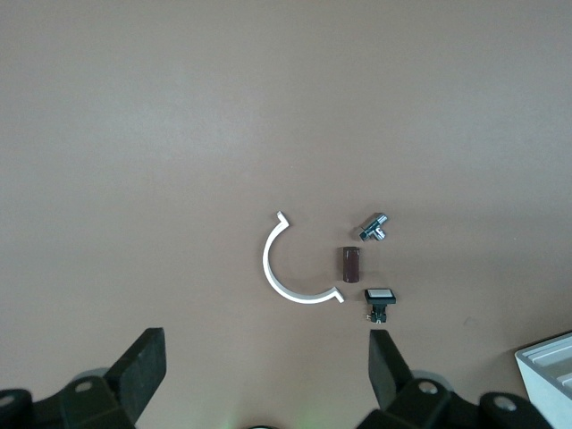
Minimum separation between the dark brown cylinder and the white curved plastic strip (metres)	0.02
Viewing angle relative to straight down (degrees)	9
